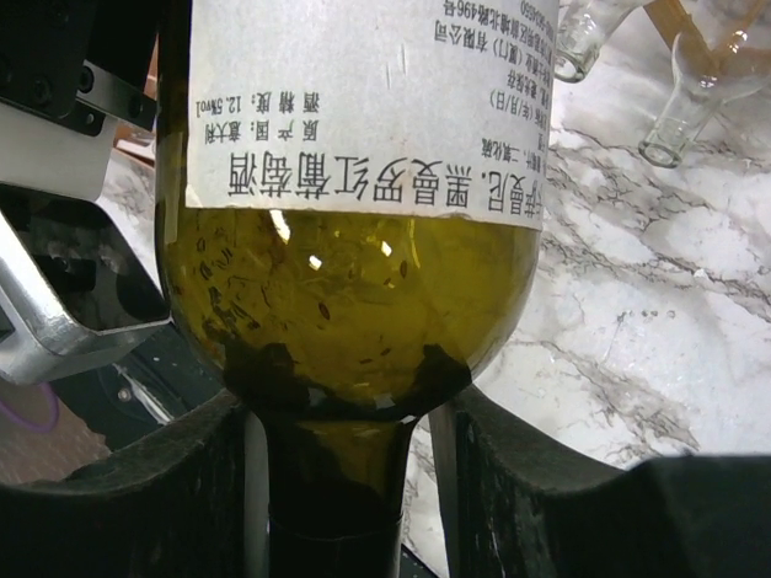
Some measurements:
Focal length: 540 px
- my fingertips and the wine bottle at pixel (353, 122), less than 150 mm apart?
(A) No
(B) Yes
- (B)
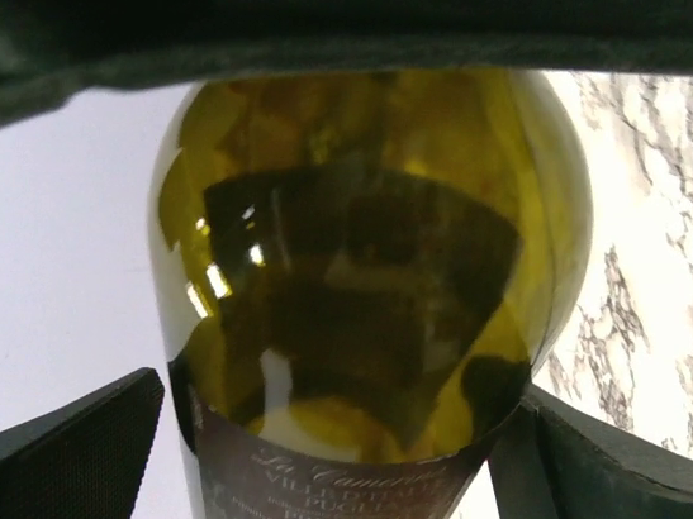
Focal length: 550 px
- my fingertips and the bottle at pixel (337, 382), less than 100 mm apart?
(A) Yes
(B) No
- (A)
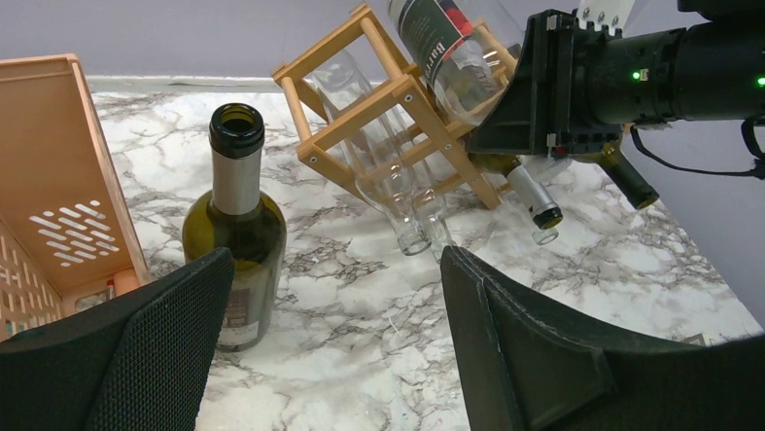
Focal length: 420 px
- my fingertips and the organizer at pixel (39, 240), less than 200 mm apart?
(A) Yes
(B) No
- (B)
